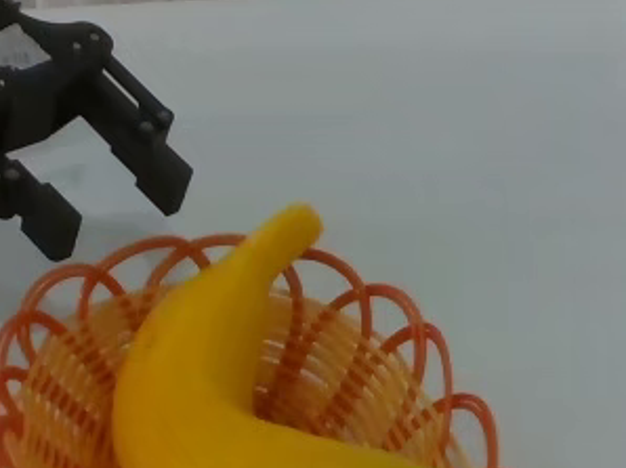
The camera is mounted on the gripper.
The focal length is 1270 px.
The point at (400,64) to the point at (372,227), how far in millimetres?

Just about 208 millimeters.

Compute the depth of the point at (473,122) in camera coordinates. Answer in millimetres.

The point at (473,122) sits about 626 millimeters away.

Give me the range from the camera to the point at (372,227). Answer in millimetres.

Maybe 516 millimeters.

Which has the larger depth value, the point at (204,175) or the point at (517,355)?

The point at (204,175) sits farther back.

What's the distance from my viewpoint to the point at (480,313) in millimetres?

The depth is 454 millimeters.

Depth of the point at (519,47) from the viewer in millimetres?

It's 735 millimeters away.

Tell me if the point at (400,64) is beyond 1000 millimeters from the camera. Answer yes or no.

No.

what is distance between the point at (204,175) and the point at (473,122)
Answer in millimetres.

Around 144 millimeters.

